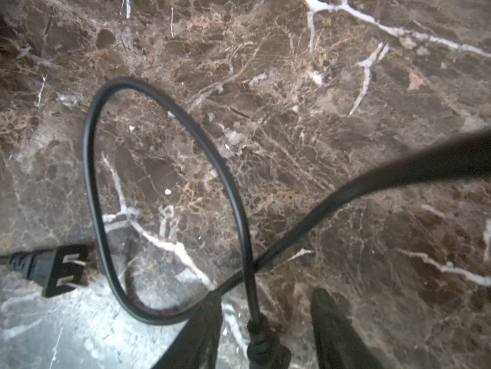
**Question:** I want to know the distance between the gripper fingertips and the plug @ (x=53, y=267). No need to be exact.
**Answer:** ~13 cm

